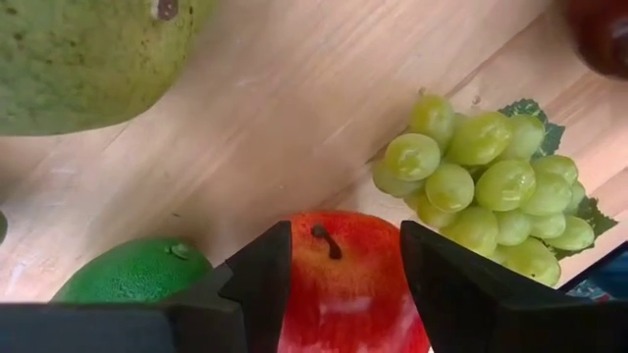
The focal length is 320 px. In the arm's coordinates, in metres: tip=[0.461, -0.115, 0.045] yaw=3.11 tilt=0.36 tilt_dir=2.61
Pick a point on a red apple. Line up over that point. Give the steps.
Red apple: at (351, 314)
Where the gripper would land: (345, 234)
Gap right in the image: about -0.008 m
Gap up in the image: about -0.009 m
Image right, in the arm's axes = (cos(yaw), sin(yaw)) = (cos(3.11), sin(3.11)) = (-1.000, 0.032)
Image up, in the arm's axes = (-sin(yaw), cos(yaw)) = (-0.032, -1.000)
Move = gap right * image right + gap up * image up = -0.008 * (-1.000, 0.032) + (-0.009) * (-0.032, -1.000) = (0.008, 0.009) m
New position = tip + move = (0.461, -0.115) + (0.008, 0.009) = (0.469, -0.106) m
Distance to move = sqrt(0.008^2 + 0.009^2) = 0.012 m
Lined up to begin with (within 0.02 m)? 0.012 < 0.02, so yes
